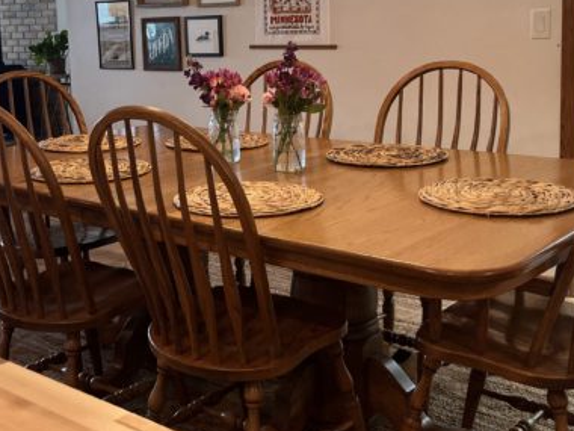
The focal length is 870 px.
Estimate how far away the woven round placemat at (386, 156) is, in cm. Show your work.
Endpoints: (326, 156), (447, 156)
Actual size ≈ 37.6 cm
Size in the image = 447 - 326 = 121 px
Distance from the camera = focal length · actual size / size in the image = 870 · 37.6 / 121 = 270.3 cm
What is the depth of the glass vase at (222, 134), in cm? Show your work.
Endpoints: (230, 112), (230, 163)
Actual size ≈ 15.3 cm
Size in the image = 163 - 112 = 51 px
Distance from the camera = focal length · actual size / size in the image = 870 · 15.3 / 51 = 261.0 cm
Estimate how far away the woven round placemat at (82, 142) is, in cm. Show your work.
Endpoints: (39, 143), (141, 143)
Actual size ≈ 36.4 cm
Size in the image = 141 - 39 = 102 px
Distance from the camera = focal length · actual size / size in the image = 870 · 36.4 / 102 = 310.5 cm
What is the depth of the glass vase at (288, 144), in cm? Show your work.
Endpoints: (290, 115), (290, 173)
Actual size ≈ 16.8 cm
Size in the image = 173 - 115 = 58 px
Distance from the camera = focal length · actual size / size in the image = 870 · 16.8 / 58 = 252.0 cm
